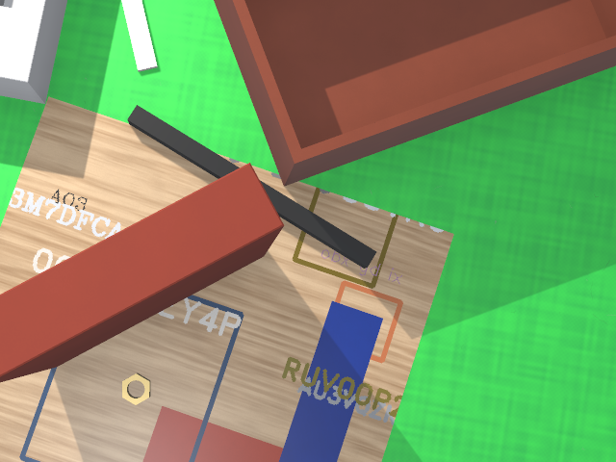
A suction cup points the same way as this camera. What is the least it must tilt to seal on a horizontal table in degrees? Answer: 8
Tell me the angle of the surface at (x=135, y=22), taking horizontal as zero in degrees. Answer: 0
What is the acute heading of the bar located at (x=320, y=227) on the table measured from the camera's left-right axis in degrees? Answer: 31
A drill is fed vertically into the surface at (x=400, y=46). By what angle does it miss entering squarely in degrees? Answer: 0
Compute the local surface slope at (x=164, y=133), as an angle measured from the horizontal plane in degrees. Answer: 0
